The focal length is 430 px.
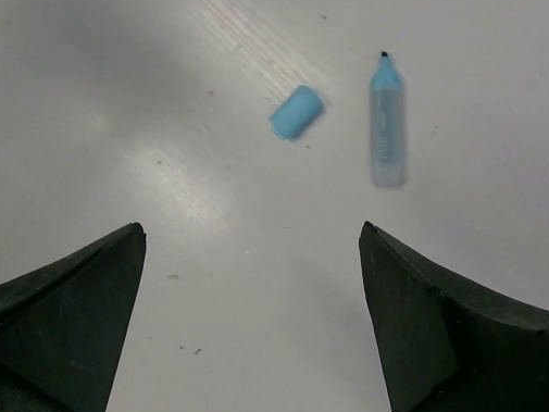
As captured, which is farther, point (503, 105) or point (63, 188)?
point (63, 188)

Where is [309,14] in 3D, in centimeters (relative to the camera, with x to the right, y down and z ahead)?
(2.8, -15.5, 33.8)

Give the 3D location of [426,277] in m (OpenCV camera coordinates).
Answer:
(0.034, 0.016, 0.096)

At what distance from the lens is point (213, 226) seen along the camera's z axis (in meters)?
0.371

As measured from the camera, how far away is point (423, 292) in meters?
0.089

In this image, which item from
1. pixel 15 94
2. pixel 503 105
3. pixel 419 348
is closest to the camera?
pixel 419 348

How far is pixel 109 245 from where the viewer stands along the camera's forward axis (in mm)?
119

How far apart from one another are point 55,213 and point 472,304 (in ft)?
1.316

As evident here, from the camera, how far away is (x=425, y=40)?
12.76 inches

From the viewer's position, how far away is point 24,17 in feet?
1.262

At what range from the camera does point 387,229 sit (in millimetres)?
345

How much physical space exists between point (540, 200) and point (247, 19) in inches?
10.63

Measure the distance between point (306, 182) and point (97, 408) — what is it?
261mm

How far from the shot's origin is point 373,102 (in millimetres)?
335

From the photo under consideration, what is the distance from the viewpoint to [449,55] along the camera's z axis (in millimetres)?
322

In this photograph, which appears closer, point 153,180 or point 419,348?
point 419,348

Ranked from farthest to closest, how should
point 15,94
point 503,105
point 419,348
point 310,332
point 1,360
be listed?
point 15,94 > point 310,332 > point 503,105 > point 419,348 > point 1,360

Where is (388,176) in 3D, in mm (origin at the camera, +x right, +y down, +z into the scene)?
(89, -23, 337)

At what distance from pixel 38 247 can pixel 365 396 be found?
0.327m

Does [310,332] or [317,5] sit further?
[310,332]

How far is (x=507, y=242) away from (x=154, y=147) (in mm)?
297

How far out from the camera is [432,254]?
340 millimetres

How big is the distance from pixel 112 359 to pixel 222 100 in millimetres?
271
